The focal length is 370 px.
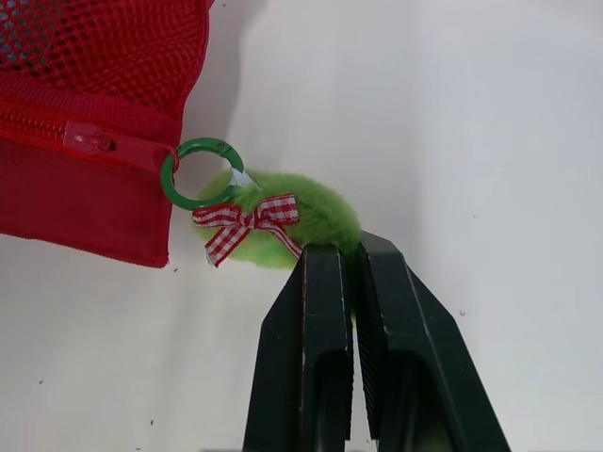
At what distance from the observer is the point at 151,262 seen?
11.9 cm

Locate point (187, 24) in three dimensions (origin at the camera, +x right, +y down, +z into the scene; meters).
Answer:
(-0.046, -0.078, 0.143)

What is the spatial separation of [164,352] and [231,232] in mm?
82

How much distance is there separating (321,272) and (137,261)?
0.073m

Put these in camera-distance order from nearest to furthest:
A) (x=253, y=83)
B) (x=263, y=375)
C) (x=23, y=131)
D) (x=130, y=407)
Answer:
(x=263, y=375) → (x=23, y=131) → (x=130, y=407) → (x=253, y=83)

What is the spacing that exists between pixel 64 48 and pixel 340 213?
0.372 feet

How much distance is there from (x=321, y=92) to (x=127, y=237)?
0.454ft

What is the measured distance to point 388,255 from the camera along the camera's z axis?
0.077m

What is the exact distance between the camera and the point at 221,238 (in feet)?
0.350

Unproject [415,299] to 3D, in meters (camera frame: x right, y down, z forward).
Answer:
(0.020, 0.014, 0.068)

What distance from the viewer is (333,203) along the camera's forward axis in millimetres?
96

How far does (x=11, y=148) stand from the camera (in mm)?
113

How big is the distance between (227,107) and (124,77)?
0.066 meters

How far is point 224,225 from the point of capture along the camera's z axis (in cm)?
10.6

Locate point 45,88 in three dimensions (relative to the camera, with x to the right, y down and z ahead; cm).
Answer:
(-8.5, -4.4, 11.8)

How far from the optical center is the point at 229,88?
19.3cm

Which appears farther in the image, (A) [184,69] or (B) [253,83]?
(B) [253,83]

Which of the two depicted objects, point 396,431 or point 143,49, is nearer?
point 396,431

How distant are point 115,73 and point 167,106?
21 mm

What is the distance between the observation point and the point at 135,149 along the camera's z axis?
0.375 feet

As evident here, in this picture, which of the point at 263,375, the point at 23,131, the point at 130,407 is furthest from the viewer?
the point at 130,407

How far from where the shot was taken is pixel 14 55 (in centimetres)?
12.2

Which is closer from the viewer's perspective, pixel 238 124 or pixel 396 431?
pixel 396 431
